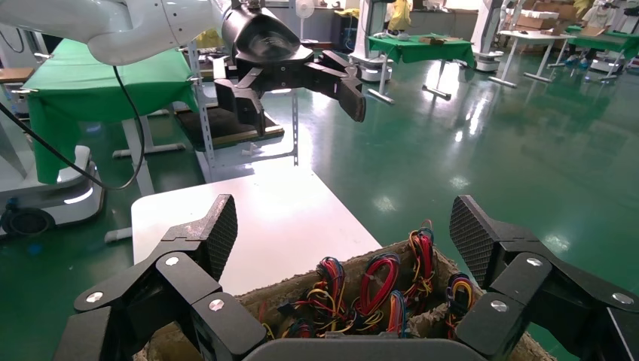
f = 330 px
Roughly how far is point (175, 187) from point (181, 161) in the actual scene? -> The distance is about 0.33 m.
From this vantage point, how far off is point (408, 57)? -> It's 3.03 m away.
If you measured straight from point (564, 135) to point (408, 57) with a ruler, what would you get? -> Around 1.49 m, point to point.
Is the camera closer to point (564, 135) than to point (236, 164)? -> No.
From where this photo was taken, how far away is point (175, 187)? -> 2.11 m, roughly.
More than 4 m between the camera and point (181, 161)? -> No.
